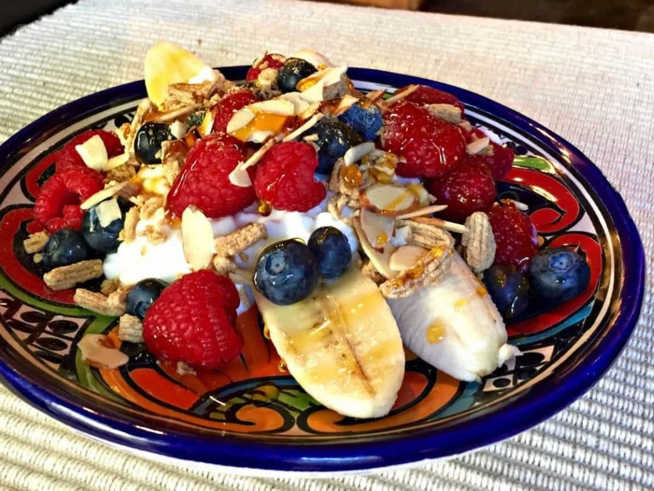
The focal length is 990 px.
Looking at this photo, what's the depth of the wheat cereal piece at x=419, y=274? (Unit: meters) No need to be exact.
Depth: 0.24m.
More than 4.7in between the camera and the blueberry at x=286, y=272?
Yes
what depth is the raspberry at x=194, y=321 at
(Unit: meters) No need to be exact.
I'd estimate 0.23m.
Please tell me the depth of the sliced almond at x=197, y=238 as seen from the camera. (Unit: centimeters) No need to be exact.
About 24cm.
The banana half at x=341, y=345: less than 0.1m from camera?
No
